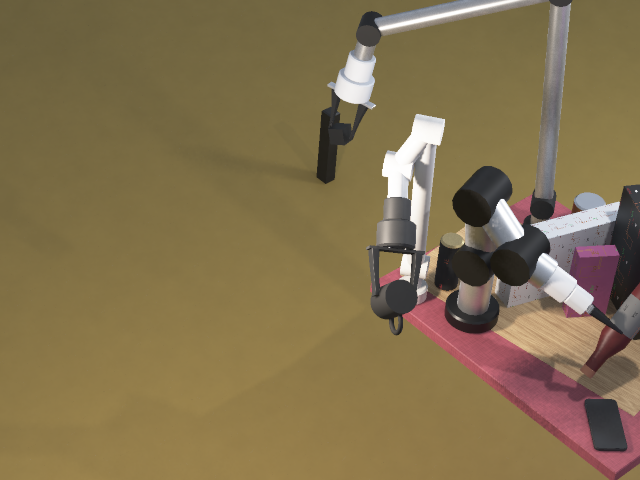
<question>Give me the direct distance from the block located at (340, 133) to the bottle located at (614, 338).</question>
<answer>About 0.81 m.</answer>
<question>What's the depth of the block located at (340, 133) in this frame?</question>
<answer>About 3.65 m.</answer>
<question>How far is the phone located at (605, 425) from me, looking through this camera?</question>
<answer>About 3.26 m.</answer>
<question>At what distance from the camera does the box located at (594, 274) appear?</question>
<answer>About 3.44 m.</answer>
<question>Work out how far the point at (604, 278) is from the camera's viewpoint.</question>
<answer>About 3.45 m.</answer>
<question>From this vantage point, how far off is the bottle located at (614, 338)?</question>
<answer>About 3.26 m.</answer>
